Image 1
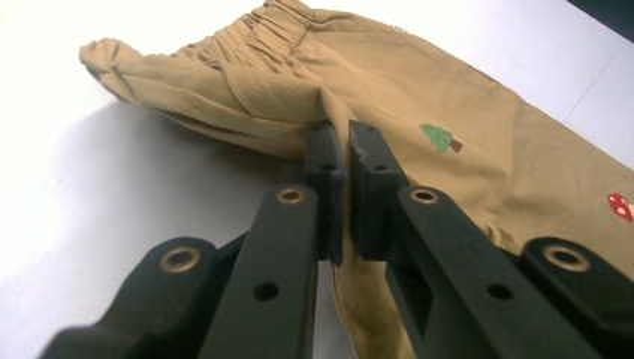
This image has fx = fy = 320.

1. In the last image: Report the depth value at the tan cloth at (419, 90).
around 254 mm
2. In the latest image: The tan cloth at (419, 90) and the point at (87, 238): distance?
around 237 mm
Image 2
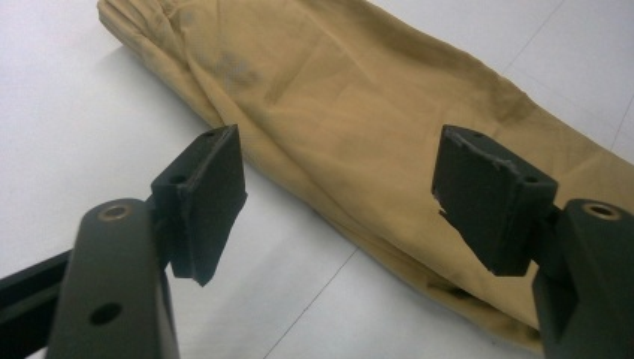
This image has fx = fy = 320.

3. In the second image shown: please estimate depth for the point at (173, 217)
around 76 mm
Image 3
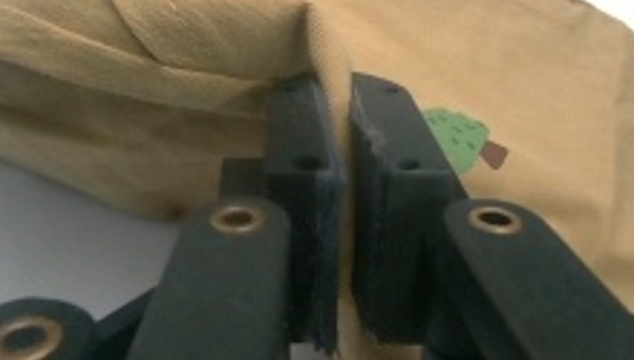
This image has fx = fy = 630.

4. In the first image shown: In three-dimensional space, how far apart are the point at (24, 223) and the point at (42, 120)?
around 63 mm
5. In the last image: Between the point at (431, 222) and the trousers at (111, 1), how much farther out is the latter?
around 43 mm
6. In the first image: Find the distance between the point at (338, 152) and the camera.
around 100 mm
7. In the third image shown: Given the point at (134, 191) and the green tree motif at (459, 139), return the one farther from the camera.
the green tree motif at (459, 139)
